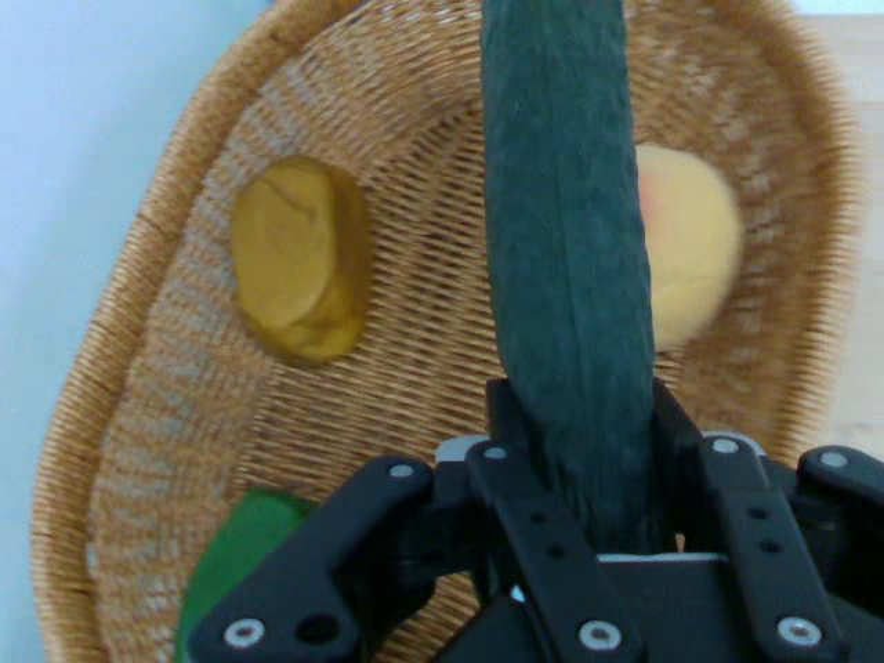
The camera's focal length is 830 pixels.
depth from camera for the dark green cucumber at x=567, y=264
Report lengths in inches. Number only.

6.8

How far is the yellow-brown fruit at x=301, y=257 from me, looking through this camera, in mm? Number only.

330

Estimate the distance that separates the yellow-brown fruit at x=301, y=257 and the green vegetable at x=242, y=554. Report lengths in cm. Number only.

11.5

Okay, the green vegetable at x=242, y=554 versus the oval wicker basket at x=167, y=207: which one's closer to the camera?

green vegetable

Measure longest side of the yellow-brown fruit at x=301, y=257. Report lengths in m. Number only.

0.085

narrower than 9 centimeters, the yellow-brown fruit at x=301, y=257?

yes

